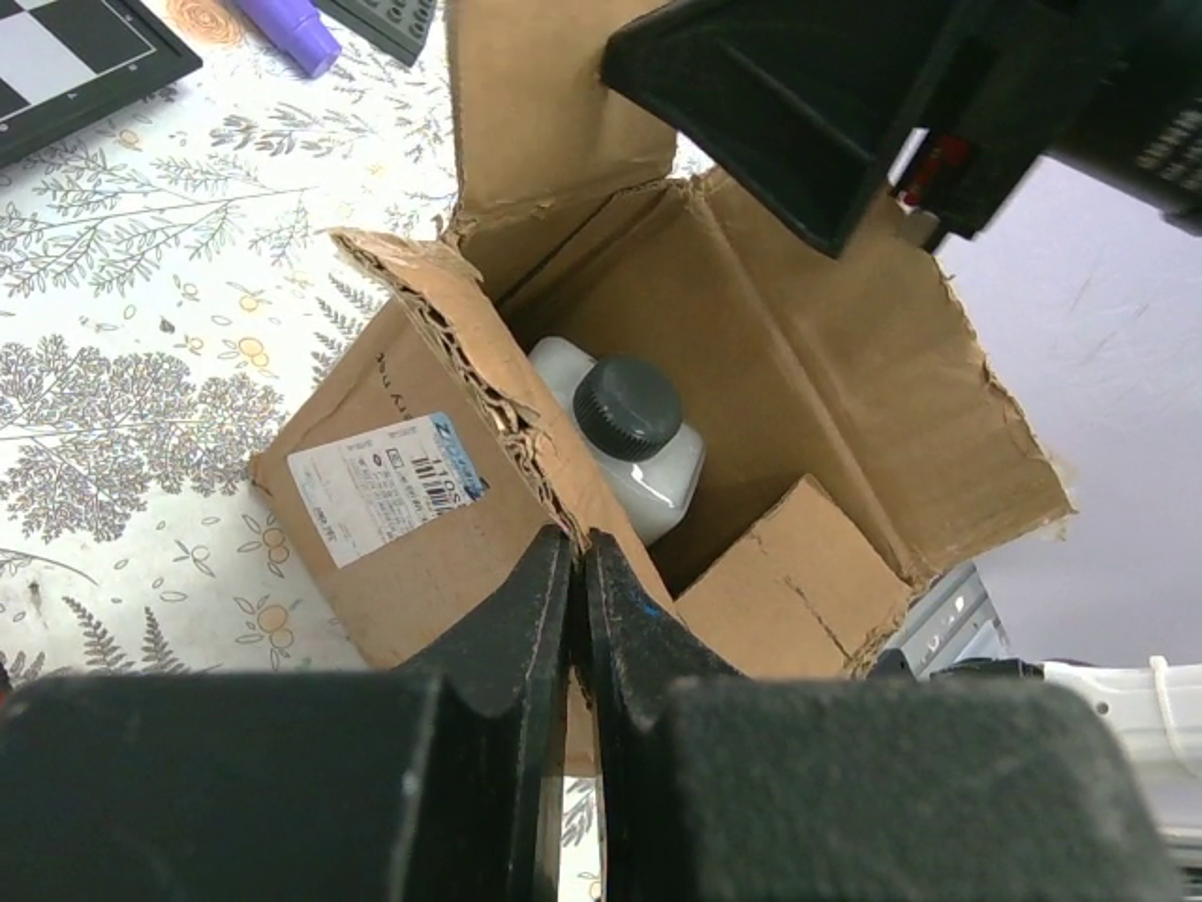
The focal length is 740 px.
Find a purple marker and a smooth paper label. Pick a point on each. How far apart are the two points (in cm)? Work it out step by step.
Purple marker: at (314, 55), depth ≈ 41.9 cm
Smooth paper label: at (378, 483), depth ≈ 23.4 cm
Offset in the image plane ≈ 25.5 cm
Depth offset = 41.9 - 23.4 = 18.5 cm
Straight-line distance = √(offset in the image plane² + depth offset²) = √(25.5² + 18.5²) = 31.5 cm
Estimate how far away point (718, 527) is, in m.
0.299
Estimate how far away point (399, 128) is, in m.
0.465
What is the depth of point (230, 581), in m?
0.319
